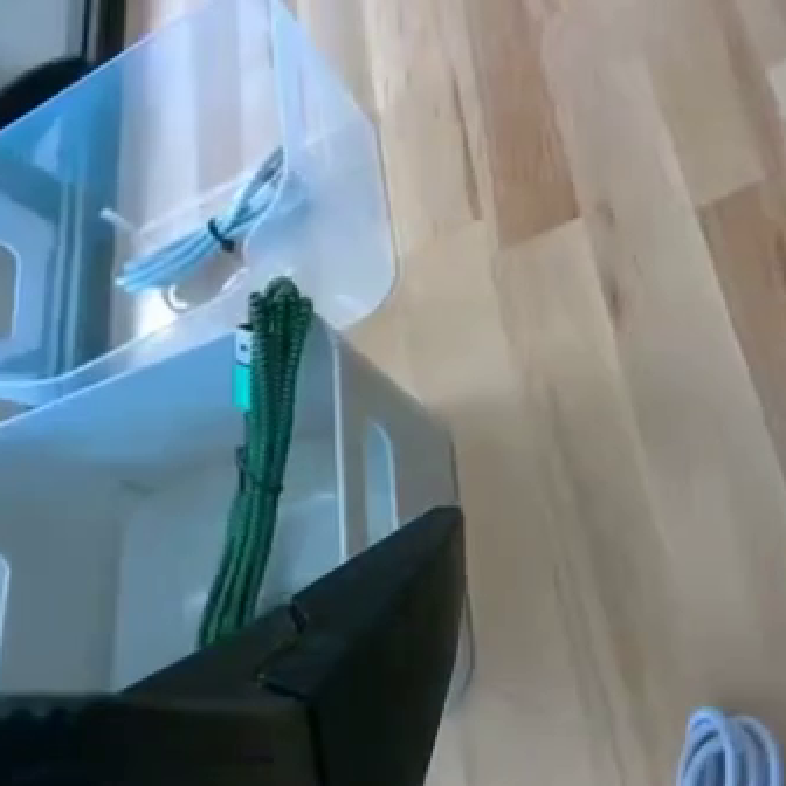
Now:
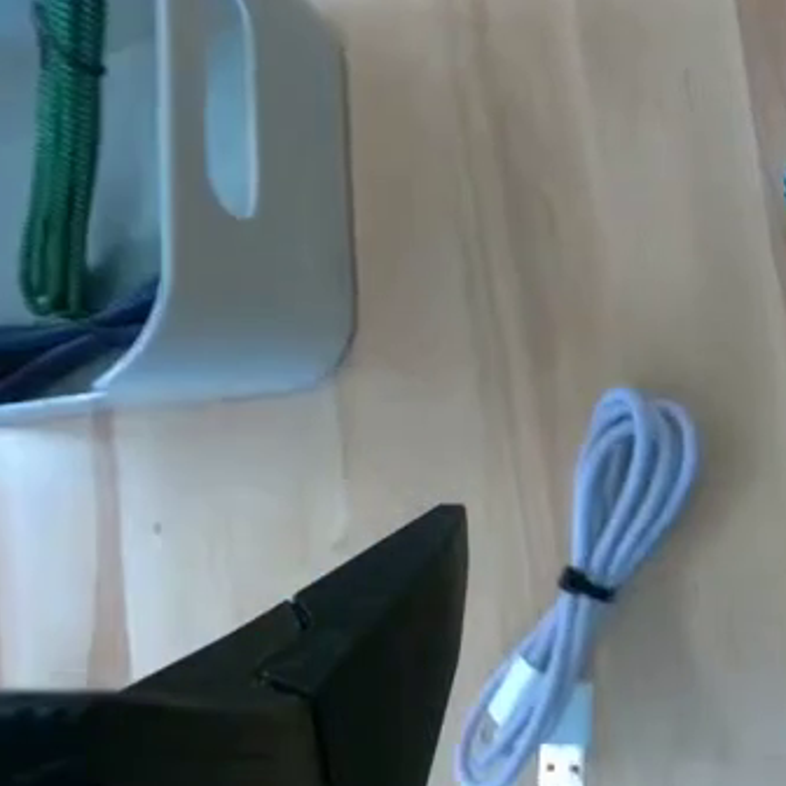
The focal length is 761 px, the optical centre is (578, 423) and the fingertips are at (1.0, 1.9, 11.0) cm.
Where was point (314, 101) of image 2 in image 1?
[434, 485]
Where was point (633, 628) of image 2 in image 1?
out of view
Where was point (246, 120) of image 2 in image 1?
[391, 505]
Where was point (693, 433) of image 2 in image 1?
[775, 748]
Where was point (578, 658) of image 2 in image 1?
out of view
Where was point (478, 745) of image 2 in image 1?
out of view
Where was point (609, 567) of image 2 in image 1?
out of view
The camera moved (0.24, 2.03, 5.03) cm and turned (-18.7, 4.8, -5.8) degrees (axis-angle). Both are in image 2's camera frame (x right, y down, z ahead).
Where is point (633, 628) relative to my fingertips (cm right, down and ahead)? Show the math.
In image 1: out of view, so can't triangulate
Estimated depth ≈ 20.5 cm
Right of the camera = (x - centre x) · depth / focal length = (633 - 578) · 20.5 / 761 = 1.5 cm
Down from the camera = (y - centre y) · depth / focal length = (628 - 423) · 20.5 / 761 = 5.5 cm
Offset = (right, down, depth) - fingertips = (1.5, 5.5, 20.5) - (1.0, 1.9, 11.0) = (0.5, 3.6, 9.5) cm
If I closed now, would that point be between the fingertips? no
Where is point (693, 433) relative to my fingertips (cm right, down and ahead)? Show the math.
In image 1: (775, 748)
Lens distortion: small
Without the rotation = (775, 748) rotated by (18.7, -4.8, 5.8) degrees = (676, 492)
Disparity in y = 492 - 433 = 59 px
Pixels from centre = 492 - 423 = 69 px
Depth = (focal length · move down - pixels from centre · move ahead) / disparity = (761 · 2.03 - 69 · 5.03) / 59 = (1544.83 - 347.07) / 59 = 1197.76 / 59 = 20.3 cm
Right of the camera = (x - centre x) · depth / focal length = (693 - 578) · 20.3 / 761 = 3.1 cm
Down from the camera = (y - centre y) · depth / focal length = (433 - 423) · 20.3 / 761 = 0.3 cm
Offset = (right, down, depth) - fingertips = (3.1, 0.3, 20.3) - (1.0, 1.9, 11.0) = (2.1, -1.6, 9.3) cm
If I closed now, would that point be between the fingertips? no
